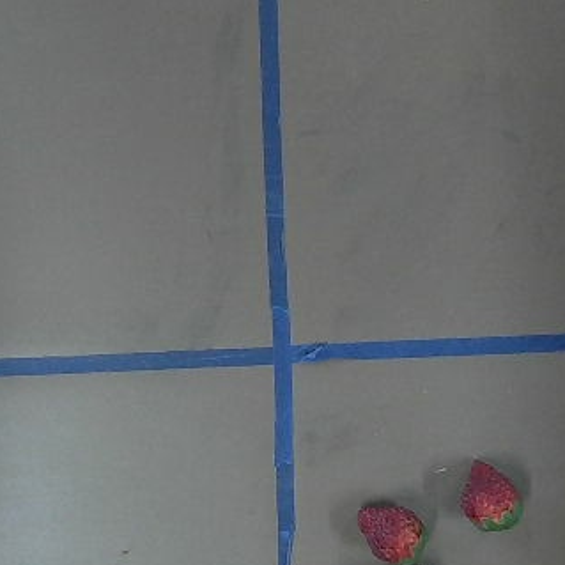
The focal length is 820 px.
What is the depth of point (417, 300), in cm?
45.6
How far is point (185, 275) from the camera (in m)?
0.451
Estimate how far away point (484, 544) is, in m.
0.476
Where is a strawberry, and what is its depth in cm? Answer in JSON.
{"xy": [489, 498], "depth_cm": 44.4}
